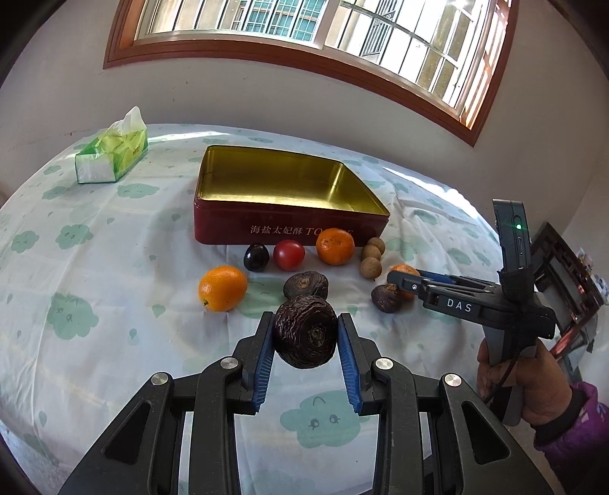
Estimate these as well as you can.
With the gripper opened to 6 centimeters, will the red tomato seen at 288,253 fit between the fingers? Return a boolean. true
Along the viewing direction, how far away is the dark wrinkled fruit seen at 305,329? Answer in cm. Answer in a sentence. The dark wrinkled fruit seen at 305,329 is at a depth of 10.4 centimeters.
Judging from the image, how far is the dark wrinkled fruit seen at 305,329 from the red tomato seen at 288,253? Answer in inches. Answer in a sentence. The dark wrinkled fruit seen at 305,329 and the red tomato seen at 288,253 are 4.8 inches apart.
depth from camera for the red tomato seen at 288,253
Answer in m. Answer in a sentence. The red tomato seen at 288,253 is at a depth of 0.220 meters.
